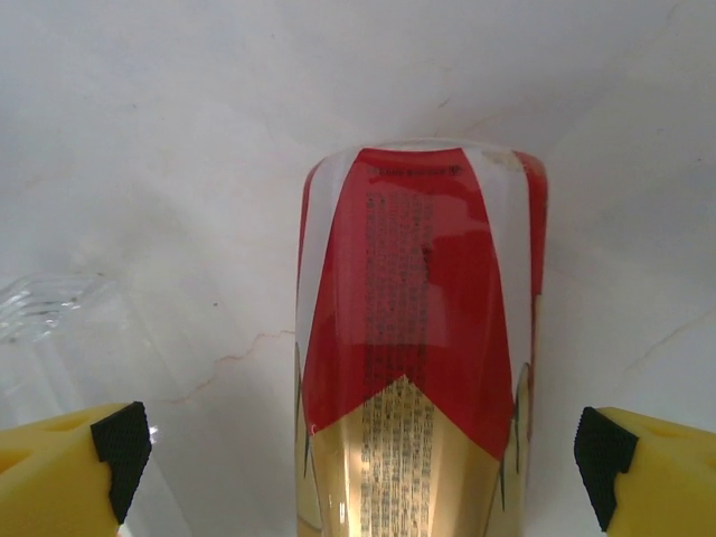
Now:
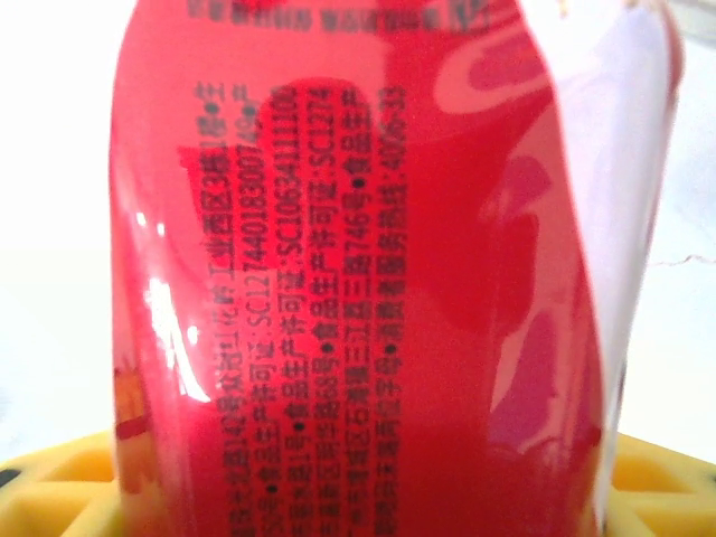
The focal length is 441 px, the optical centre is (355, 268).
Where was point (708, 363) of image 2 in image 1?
out of view
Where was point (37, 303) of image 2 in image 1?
out of view
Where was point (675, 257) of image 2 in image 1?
out of view
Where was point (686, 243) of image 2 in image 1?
out of view
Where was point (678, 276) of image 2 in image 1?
out of view
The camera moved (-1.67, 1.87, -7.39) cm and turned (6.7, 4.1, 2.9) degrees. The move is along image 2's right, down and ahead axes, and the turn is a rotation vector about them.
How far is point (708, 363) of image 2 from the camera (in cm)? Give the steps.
Match in image 1: out of view, so can't triangulate
Depth ≈ 22.2 cm
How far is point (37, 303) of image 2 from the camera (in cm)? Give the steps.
Match in image 1: out of view, so can't triangulate
Depth ≈ 26.7 cm
